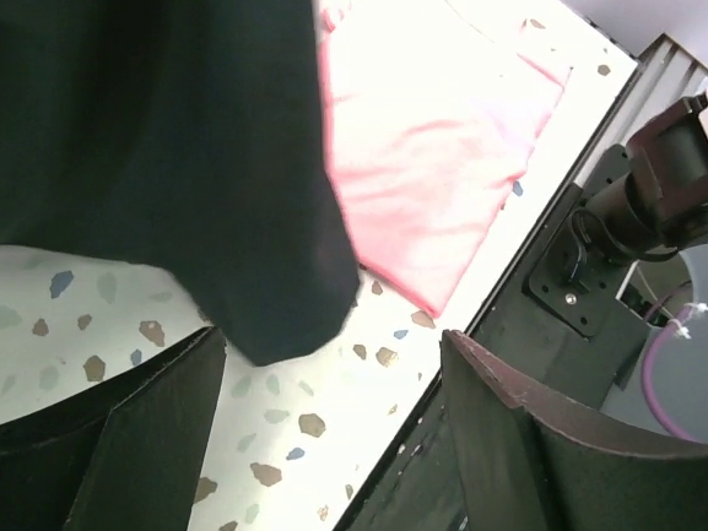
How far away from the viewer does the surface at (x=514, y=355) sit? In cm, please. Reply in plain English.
The depth of the surface at (x=514, y=355) is 36.6 cm.
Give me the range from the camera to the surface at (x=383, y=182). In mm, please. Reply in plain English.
The camera is separated from the surface at (x=383, y=182) by 379 mm.
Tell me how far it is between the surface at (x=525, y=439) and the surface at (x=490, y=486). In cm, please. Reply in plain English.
The 3D distance between the surface at (x=525, y=439) and the surface at (x=490, y=486) comes to 2.5 cm.
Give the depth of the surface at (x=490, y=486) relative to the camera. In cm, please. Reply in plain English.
The range from the camera to the surface at (x=490, y=486) is 9.7 cm.
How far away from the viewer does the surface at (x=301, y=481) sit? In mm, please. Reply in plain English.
Looking through the camera, the surface at (x=301, y=481) is about 303 mm away.
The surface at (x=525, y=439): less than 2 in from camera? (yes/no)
no
